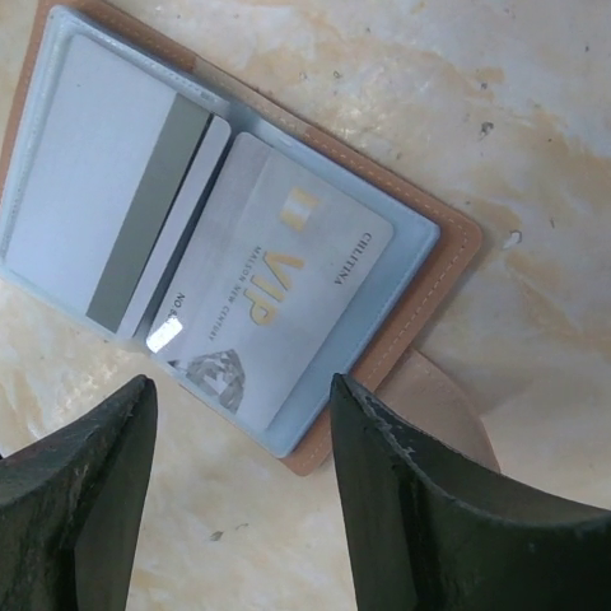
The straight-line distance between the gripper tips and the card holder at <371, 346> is 4.3 cm.
